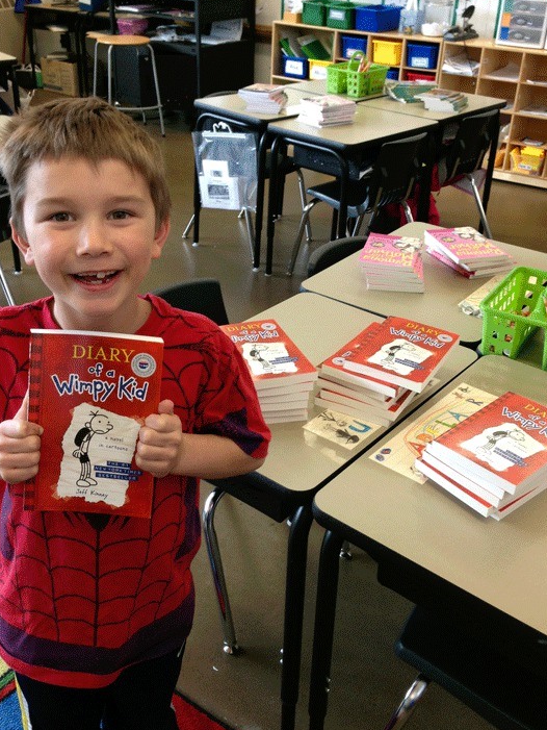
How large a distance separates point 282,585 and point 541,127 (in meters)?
4.77

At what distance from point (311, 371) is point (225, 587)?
1.99 feet

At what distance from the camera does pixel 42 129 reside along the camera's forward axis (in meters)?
0.93

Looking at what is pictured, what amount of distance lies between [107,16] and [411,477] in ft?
22.0

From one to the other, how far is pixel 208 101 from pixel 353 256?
206 cm

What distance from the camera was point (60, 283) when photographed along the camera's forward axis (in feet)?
2.98

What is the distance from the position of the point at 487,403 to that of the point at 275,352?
1.44ft

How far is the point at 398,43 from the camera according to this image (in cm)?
568

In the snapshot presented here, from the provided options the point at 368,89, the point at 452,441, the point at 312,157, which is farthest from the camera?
the point at 368,89

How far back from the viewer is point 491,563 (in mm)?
1124

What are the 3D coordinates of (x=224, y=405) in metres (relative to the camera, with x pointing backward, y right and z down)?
(-1.04, -0.07, 0.06)

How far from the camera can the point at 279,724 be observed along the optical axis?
1.65 meters

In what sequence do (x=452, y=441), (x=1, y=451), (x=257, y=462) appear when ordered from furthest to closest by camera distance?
(x=452, y=441) → (x=257, y=462) → (x=1, y=451)

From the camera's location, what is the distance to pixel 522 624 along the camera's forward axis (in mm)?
1032

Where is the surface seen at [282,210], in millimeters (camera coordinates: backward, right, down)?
(-4797, 58, -1010)

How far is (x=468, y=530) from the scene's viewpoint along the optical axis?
3.91 feet

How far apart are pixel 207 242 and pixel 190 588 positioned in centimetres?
335

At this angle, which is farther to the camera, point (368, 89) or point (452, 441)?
point (368, 89)

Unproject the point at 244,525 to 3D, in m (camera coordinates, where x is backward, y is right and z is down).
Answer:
(-2.23, -0.09, 0.48)

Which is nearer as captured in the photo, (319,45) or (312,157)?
(312,157)

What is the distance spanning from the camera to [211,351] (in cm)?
103

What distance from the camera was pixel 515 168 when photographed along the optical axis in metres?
5.51

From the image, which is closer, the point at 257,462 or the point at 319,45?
the point at 257,462
